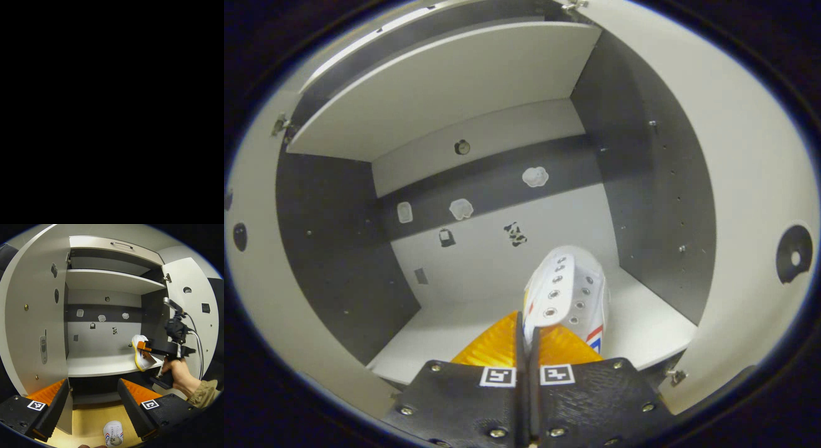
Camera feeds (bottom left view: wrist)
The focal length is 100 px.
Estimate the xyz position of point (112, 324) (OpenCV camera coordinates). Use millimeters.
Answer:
(0, -71, 563)

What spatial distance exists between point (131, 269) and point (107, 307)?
327 mm

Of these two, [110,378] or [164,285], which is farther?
[110,378]

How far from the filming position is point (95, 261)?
0.38 m

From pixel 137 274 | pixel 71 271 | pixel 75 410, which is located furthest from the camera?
pixel 137 274

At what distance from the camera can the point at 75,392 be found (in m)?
0.40

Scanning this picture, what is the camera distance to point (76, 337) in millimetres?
529

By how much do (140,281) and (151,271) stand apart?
0.21 m

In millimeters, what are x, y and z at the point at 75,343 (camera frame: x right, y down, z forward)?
(-204, 52, 534)

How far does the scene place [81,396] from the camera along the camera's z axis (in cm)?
38.1

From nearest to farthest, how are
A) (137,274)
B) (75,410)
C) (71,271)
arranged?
(71,271)
(75,410)
(137,274)

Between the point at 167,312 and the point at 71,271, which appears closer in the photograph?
the point at 71,271

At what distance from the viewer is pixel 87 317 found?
52.4 centimetres

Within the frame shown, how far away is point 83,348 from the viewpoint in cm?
54.9

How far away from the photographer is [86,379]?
526mm

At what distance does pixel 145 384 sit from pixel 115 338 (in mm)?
364

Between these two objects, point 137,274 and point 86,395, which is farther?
point 137,274

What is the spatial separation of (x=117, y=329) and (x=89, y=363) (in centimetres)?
28.1

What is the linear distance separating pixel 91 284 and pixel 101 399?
2.034ft

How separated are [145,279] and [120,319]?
0.975 ft

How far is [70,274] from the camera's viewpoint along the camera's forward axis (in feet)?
0.92

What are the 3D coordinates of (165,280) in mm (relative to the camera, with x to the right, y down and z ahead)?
(273, -290, 350)

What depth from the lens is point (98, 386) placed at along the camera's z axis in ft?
1.58
